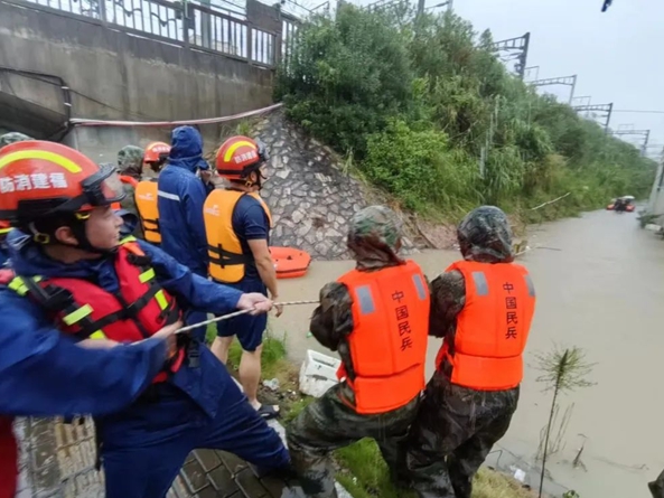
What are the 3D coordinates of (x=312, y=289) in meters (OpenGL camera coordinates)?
(-0.29, -0.61, -5.98)

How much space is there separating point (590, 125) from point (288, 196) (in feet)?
76.1

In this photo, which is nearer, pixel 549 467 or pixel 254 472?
pixel 254 472

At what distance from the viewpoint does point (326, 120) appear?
8523mm

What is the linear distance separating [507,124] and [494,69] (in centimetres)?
195

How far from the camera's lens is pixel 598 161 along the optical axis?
23.4m

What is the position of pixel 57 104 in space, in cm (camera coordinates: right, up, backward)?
(-463, 244, -651)

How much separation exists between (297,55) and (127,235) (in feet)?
27.4

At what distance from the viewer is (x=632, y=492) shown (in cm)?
306

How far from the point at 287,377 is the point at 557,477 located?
2.32 m

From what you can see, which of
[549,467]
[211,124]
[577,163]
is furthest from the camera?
[577,163]

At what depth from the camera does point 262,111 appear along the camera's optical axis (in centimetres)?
910

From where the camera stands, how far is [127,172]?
3.85 metres

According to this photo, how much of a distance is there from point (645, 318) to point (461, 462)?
580 cm

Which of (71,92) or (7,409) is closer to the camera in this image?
(7,409)

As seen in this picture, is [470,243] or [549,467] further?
[549,467]

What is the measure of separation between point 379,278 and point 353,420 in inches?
27.1

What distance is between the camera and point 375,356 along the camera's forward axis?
177 centimetres

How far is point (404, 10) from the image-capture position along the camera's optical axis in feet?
39.8

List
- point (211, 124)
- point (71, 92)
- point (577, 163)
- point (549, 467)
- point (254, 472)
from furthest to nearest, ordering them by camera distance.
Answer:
point (577, 163) → point (211, 124) → point (71, 92) → point (549, 467) → point (254, 472)

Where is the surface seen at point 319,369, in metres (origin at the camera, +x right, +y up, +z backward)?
(-0.11, -1.03, -3.34)

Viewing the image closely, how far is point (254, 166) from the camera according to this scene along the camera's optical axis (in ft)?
8.41

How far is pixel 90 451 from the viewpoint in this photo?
2295mm
